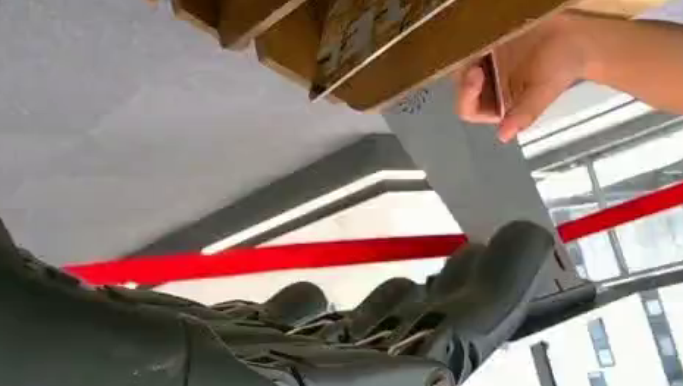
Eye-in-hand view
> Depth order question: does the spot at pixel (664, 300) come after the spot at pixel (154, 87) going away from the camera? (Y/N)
Y
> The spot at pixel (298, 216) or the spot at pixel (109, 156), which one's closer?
the spot at pixel (109, 156)
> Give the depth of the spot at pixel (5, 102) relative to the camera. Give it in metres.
approx. 2.09 m
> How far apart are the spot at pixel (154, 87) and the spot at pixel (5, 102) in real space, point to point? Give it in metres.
approx. 0.46 m
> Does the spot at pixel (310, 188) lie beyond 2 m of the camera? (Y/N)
Y
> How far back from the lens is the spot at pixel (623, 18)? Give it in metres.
approx. 0.51 m
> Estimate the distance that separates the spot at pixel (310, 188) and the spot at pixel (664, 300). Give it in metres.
approx. 2.04 m
